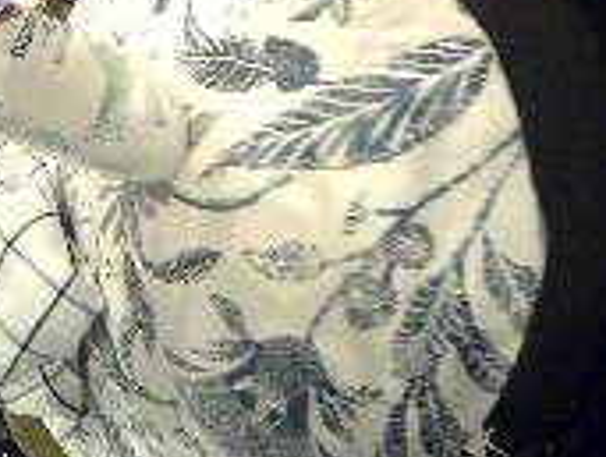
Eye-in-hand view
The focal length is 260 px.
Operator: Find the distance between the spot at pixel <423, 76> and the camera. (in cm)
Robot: Approx. 7.9 cm
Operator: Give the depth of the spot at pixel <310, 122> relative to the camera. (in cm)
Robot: Approx. 9.8 cm
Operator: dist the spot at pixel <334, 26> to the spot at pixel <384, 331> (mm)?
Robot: Approx. 115 mm
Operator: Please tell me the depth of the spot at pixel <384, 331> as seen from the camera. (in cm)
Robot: Approx. 9.4 cm
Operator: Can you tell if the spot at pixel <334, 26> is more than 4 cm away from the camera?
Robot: Yes
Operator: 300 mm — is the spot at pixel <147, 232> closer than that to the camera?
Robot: Yes
